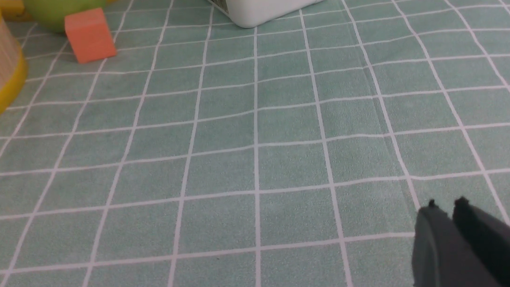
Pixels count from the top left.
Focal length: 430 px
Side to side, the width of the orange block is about 3.5 cm.
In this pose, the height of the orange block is 3.4 cm.
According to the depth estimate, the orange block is 38.1 cm from the camera.
